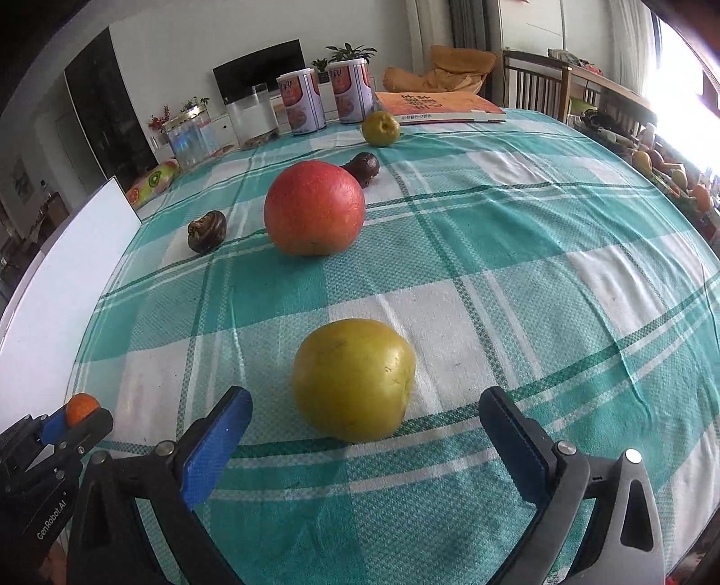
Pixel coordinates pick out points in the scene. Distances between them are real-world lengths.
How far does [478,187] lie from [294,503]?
0.875 ft

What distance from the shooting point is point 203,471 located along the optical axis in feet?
0.212

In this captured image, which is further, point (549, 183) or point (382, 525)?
point (549, 183)

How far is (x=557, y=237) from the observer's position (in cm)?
17.1

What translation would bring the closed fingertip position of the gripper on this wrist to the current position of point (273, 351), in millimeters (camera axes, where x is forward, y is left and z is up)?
(17, 52, 13)

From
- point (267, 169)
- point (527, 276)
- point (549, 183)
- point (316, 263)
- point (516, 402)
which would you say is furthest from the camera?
point (267, 169)

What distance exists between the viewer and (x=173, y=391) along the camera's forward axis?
138mm

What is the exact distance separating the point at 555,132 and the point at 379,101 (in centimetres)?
32.4

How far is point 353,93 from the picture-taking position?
34.9 centimetres

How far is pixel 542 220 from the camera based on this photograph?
184 millimetres

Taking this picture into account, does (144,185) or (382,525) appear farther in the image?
(144,185)

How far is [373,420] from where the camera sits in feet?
0.297

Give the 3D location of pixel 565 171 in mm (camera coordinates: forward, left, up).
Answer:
(233, -238, 163)

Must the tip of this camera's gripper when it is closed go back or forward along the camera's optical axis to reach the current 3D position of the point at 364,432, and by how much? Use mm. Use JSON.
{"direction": "back", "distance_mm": 37}

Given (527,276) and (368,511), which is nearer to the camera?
(368,511)

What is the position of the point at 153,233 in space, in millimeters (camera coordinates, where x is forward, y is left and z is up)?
(283, 285, 102)

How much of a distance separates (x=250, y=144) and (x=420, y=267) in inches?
16.84

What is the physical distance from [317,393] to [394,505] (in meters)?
0.059

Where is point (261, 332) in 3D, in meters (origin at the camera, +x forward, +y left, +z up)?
(0.156, 0.061, -0.013)

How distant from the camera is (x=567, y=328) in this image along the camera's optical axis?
12.7 cm

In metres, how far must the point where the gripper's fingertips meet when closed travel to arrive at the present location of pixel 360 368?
0.043

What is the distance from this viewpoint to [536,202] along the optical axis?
198mm

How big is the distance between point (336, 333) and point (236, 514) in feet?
0.332

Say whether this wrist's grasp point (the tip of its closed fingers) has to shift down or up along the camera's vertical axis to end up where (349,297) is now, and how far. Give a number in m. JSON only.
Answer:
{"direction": "up", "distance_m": 0.044}

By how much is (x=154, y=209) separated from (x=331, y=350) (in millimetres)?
464

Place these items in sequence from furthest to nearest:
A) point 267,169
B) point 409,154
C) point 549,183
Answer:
1. point 267,169
2. point 409,154
3. point 549,183

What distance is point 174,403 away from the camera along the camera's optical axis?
0.133 meters
